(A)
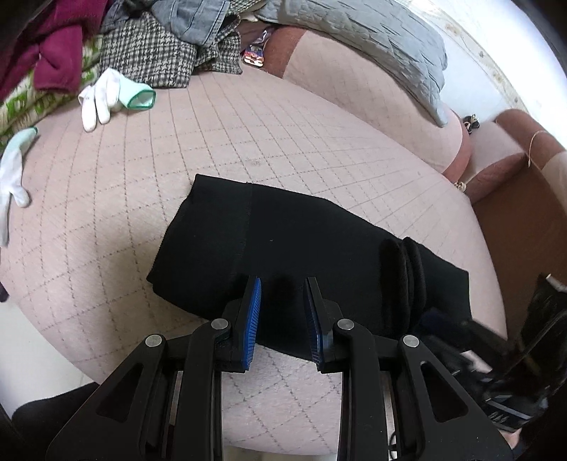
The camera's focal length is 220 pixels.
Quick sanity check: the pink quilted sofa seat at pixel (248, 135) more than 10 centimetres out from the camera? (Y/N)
Y.
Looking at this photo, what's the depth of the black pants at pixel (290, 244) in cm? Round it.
Roughly 16 centimetres.
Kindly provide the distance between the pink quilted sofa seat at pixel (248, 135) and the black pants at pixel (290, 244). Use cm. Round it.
Roughly 19 centimetres.
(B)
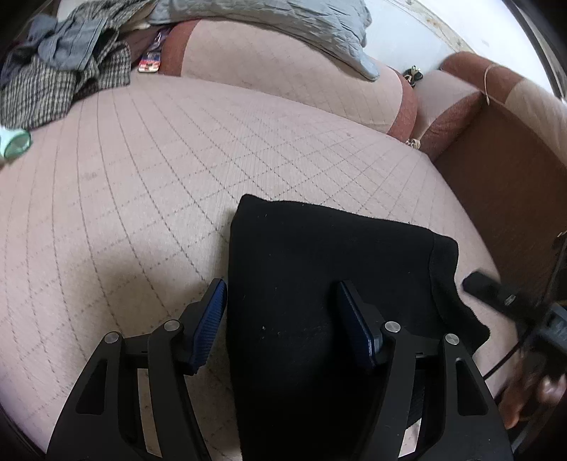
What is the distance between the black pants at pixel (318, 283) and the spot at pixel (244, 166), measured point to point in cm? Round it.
Roughly 16 centimetres.
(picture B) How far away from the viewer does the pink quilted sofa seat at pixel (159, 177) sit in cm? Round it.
Roughly 19 centimetres.
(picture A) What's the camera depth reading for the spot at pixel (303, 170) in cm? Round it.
Roughly 28 centimetres.
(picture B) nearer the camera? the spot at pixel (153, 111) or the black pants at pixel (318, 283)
The black pants at pixel (318, 283).
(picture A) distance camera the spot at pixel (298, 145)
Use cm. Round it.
Roughly 31 centimetres.
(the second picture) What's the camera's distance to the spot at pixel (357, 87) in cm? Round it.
Roughly 48 centimetres.
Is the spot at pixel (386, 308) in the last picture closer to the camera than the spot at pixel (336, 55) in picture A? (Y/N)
Y.
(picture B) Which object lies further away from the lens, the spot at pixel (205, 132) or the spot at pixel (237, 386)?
The spot at pixel (205, 132).
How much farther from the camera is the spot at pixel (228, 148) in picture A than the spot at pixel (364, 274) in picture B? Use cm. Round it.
12 centimetres.
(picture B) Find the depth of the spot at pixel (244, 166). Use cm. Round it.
Roughly 23 centimetres.
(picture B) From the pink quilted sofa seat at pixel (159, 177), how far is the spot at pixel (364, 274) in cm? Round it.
Roughly 20 centimetres.
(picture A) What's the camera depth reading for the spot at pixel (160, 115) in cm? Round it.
Roughly 24 centimetres.
